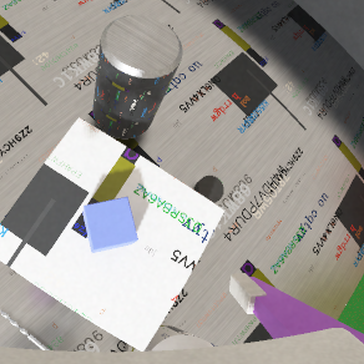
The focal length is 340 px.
| the can located at column 133, row 73 camera distance | 24 cm. |
| the spot at column 100, row 20 camera distance | 39 cm. |
| the cap located at column 209, row 189 depth (from camera) | 35 cm. |
| closer: the spot at column 101, row 267 or the spot at column 363, row 173 | The spot at column 101, row 267. |
| spatial distance the box located at column 117, row 274 to the cap located at column 209, row 189 | 15 cm. |
| spatial distance the can located at column 133, row 73 to the cube located at column 110, row 224 | 11 cm. |
| estimated depth of the cube located at column 110, row 224 | 21 cm. |
| the box located at column 117, row 274 camera range | 23 cm. |
